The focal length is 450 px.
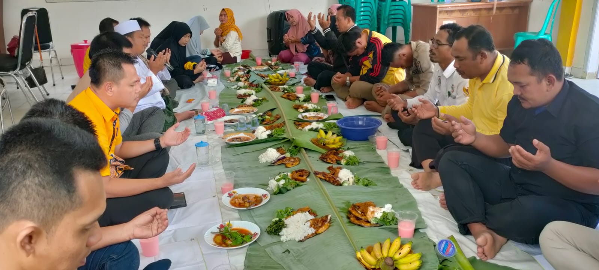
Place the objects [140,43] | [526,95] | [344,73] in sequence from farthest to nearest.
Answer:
1. [344,73]
2. [140,43]
3. [526,95]

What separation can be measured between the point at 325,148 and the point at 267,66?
12.2ft

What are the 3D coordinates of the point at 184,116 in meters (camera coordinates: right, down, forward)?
(-1.17, -0.18, 4.50)

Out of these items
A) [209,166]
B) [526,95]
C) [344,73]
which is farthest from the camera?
[344,73]

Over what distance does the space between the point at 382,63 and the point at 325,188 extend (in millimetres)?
2060

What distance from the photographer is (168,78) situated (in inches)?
194

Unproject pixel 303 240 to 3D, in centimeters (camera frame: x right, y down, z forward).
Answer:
(2, 54, 228)

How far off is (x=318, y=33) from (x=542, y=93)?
4.37m

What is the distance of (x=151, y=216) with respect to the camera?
174 cm

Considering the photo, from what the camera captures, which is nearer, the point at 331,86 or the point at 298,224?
the point at 298,224

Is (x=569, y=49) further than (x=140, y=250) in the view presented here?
Yes

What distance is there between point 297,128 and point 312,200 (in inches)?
53.4

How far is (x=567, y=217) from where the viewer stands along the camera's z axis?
6.60 ft

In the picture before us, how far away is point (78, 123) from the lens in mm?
1698

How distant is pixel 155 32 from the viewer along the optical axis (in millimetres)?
8664

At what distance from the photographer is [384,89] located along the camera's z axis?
4238mm

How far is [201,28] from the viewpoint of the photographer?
798 cm

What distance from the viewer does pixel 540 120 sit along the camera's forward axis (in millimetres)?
2086

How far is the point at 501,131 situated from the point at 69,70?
7814 mm

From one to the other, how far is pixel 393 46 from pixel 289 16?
12.8 feet

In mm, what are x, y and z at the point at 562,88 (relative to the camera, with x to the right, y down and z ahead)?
(1191, -209, 2020)

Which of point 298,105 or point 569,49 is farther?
point 569,49

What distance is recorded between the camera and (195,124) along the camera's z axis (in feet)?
13.2
